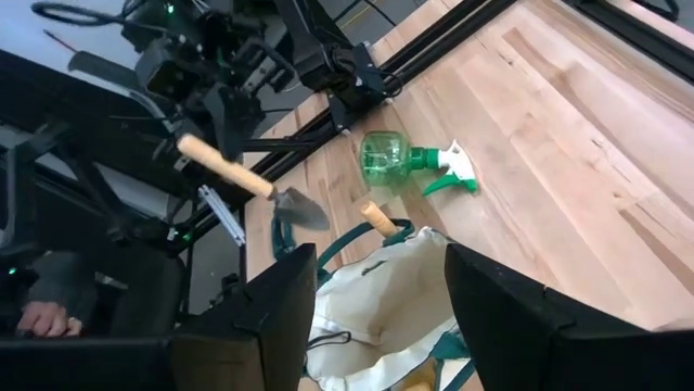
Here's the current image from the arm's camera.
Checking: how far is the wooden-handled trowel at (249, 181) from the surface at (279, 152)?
Close to 49.5 centimetres.
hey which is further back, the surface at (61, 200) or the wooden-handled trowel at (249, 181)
The surface at (61, 200) lies farther out.
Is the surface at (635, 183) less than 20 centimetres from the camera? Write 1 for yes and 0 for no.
0
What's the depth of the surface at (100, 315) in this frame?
Roughly 161.6 centimetres.
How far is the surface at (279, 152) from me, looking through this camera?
81.6 centimetres or so.
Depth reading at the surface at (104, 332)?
The depth is 157.7 centimetres.
